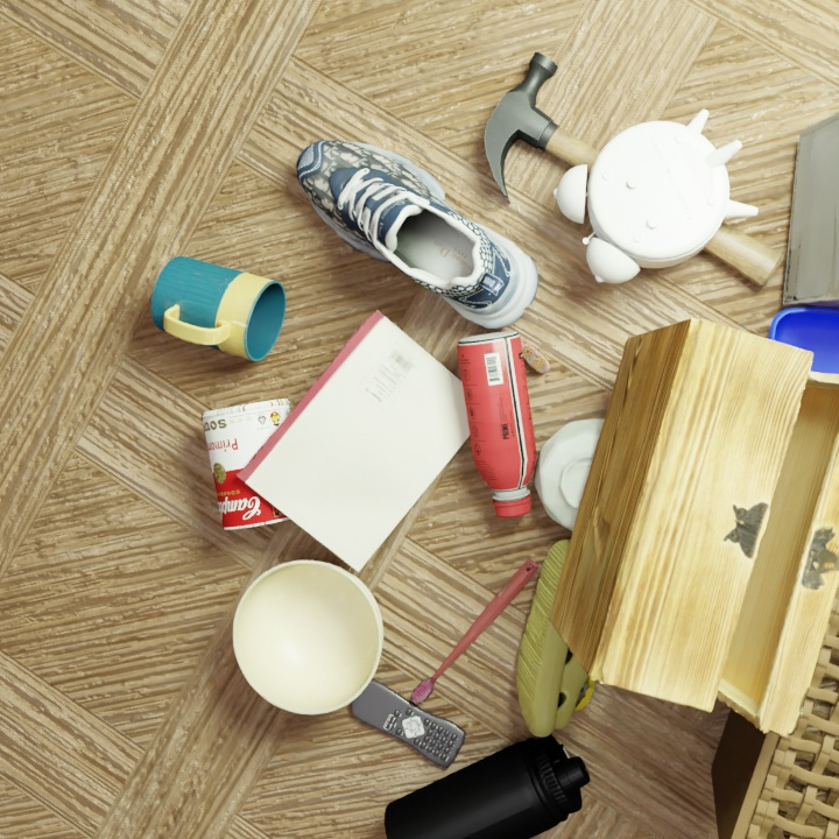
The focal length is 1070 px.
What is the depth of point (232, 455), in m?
1.019
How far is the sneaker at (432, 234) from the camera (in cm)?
99.8
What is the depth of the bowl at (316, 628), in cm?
106.7
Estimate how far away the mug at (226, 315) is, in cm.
104.7
